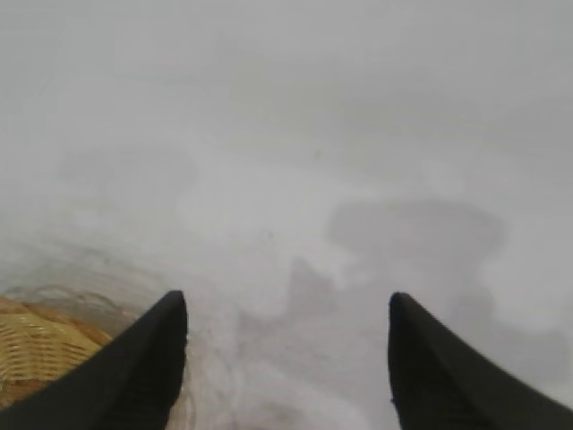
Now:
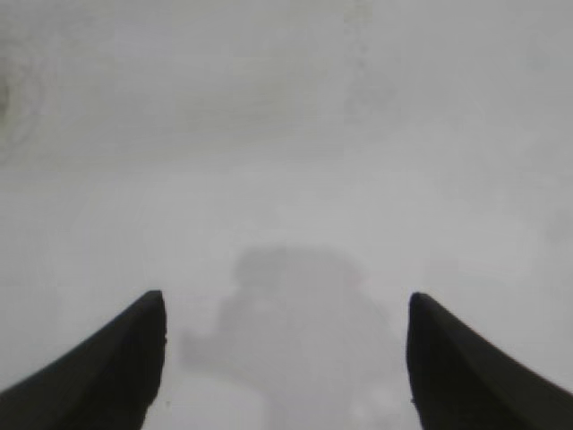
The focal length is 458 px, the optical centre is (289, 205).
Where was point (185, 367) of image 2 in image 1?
out of view
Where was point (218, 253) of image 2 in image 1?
out of view
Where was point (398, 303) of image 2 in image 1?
out of view
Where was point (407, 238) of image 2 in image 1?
out of view
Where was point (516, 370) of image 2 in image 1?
on the gripper
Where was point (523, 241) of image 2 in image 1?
out of view
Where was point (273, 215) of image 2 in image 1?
out of view
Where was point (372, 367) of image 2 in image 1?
out of view
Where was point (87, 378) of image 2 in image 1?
on the gripper
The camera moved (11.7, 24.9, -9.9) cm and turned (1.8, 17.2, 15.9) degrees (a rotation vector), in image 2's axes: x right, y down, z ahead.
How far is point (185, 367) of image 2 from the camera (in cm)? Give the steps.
In image 1: out of view, so can't triangulate
Depth by eye ~ 30.8 cm
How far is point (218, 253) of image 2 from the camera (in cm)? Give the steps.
In image 1: out of view, so can't triangulate
Depth by eye ~ 32.3 cm
